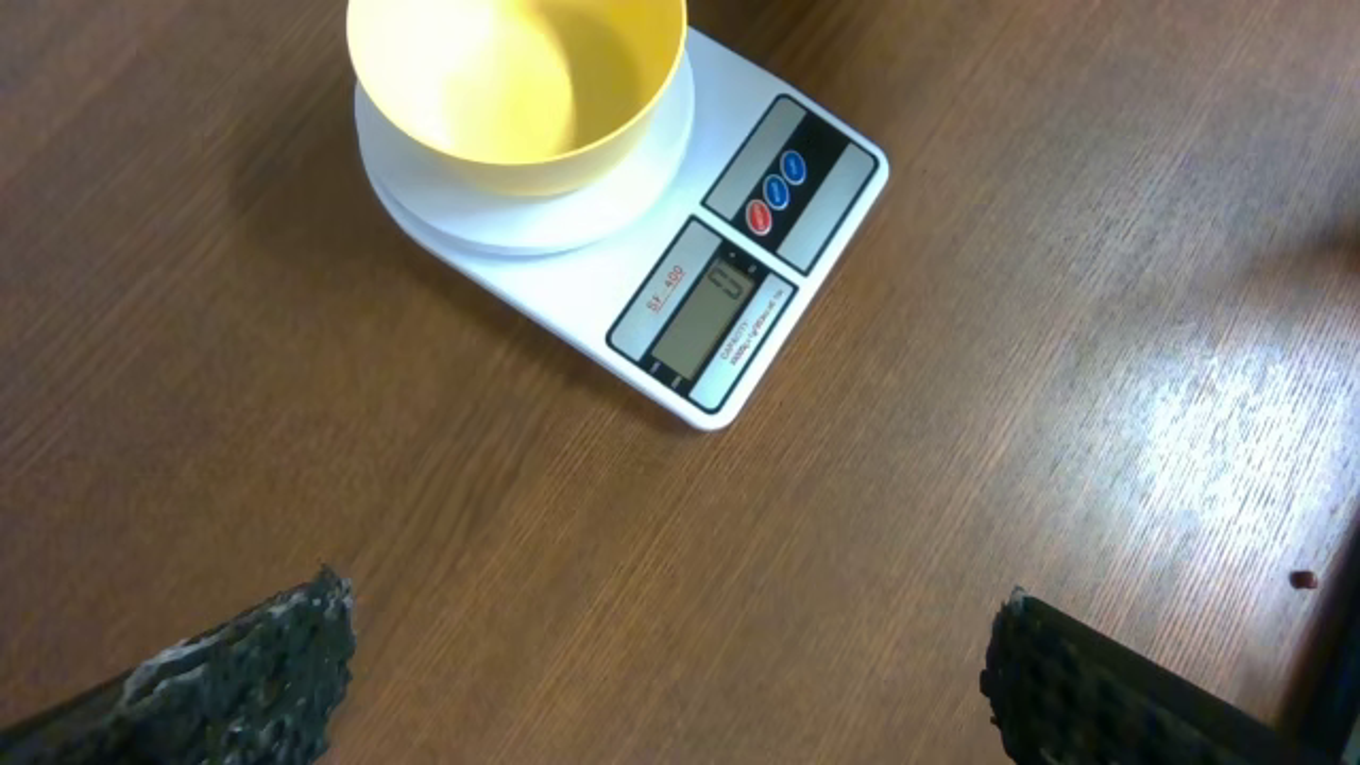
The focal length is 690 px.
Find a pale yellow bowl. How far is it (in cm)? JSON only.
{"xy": [521, 83], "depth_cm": 28.4}
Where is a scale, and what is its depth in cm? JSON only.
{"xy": [668, 264], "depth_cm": 28.9}
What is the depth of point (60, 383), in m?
0.29
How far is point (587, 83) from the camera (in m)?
0.28
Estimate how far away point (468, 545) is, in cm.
28.3
